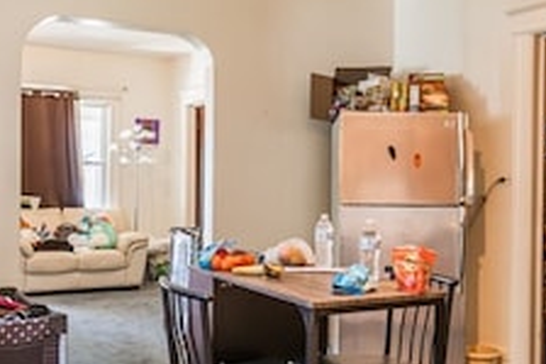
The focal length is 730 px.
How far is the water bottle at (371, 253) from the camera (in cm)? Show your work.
Opposite edges: (370, 219), (370, 287)
True size ≈ 22.1 cm
Size in pixels = 287 − 219 = 68 px
Distance = focal length × true size ÷ size in pixels = 730 × 22.1 ÷ 68 = 237.3 cm
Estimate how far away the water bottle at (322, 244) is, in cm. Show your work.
Opposite edges: (323, 212), (323, 268)
True size ≈ 20.2 cm
Size in pixels = 268 − 212 = 56 px
Distance = focal length × true size ÷ size in pixels = 730 × 20.2 ÷ 56 = 263.3 cm
